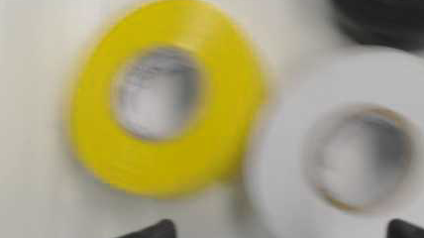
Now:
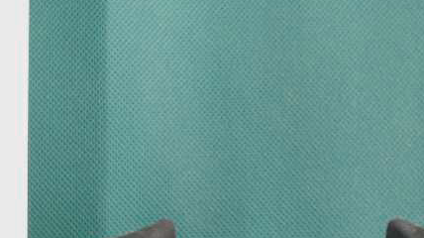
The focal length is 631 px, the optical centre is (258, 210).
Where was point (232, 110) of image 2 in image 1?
out of view
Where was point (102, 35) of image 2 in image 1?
out of view
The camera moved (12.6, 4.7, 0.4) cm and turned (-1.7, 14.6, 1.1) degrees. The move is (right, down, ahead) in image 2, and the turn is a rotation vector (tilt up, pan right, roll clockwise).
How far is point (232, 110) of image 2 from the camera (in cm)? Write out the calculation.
Match in image 1: out of view, so can't triangulate
Depth by eye: about 21.8 cm
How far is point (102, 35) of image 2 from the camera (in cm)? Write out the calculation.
Match in image 1: out of view, so can't triangulate
Depth by eye: about 21.9 cm
